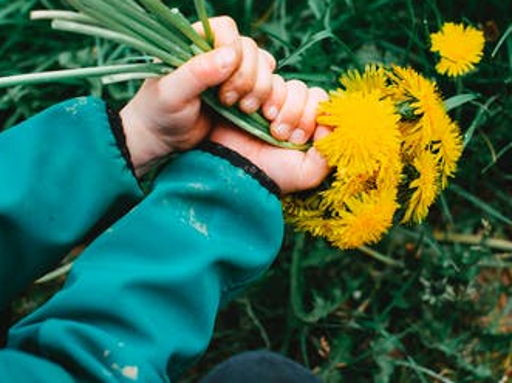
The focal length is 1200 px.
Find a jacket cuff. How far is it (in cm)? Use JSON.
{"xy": [240, 164], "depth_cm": 65.1}
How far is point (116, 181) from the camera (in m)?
0.67
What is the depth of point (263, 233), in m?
0.66
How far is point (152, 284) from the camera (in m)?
0.63
